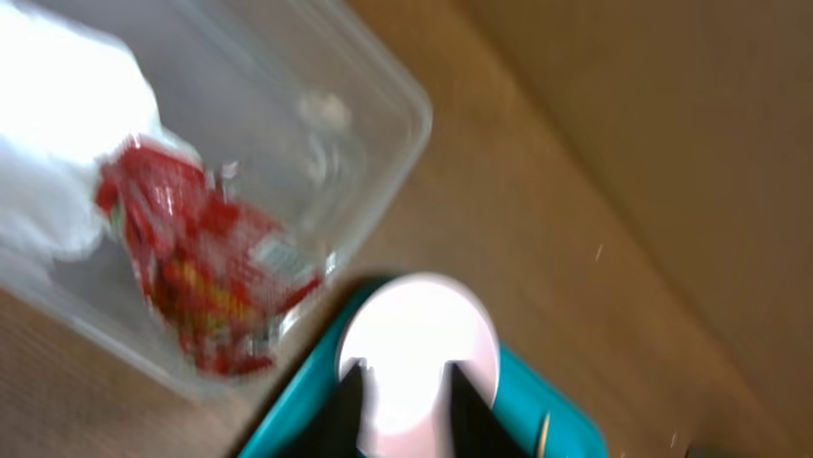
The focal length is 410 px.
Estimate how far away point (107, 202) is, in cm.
19.3
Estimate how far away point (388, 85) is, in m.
0.355
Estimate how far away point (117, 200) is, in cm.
18.9
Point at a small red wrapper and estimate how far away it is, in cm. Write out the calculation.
Location: (224, 275)
Edges: (120, 155), (269, 334)
Span in pixels = sqrt((269 - 120)^2 + (334 - 155)^2) = 233 px
True span: about 10.8 cm
Depth = focal length * true span / span in pixels = 410 * 10.8 / 233 = 19.0 cm
